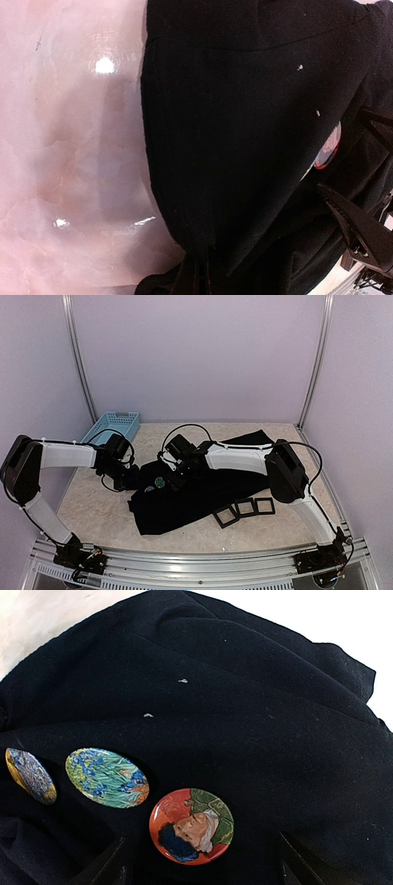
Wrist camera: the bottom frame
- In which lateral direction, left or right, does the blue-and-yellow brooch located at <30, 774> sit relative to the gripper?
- Left.
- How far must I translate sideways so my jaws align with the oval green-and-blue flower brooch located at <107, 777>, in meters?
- 0.05 meters to the left.
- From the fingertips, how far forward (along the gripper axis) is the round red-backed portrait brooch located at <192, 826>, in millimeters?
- About 7 millimeters.
